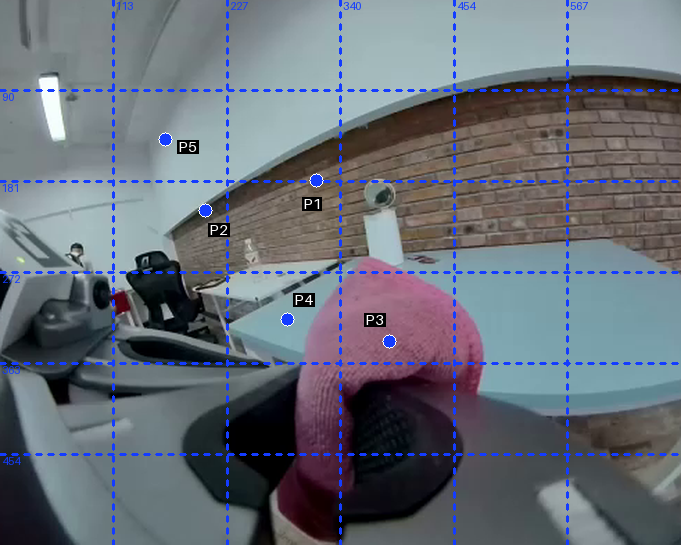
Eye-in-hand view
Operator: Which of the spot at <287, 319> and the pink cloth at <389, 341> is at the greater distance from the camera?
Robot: The spot at <287, 319>.
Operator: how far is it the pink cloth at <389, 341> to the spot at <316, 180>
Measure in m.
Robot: The distance is about 1.25 meters.
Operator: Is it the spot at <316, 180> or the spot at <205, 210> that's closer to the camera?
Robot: the spot at <316, 180>
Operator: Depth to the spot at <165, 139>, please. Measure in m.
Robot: Close to 2.06 meters.
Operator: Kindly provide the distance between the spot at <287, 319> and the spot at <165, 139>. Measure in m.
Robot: The distance is about 3.42 meters.
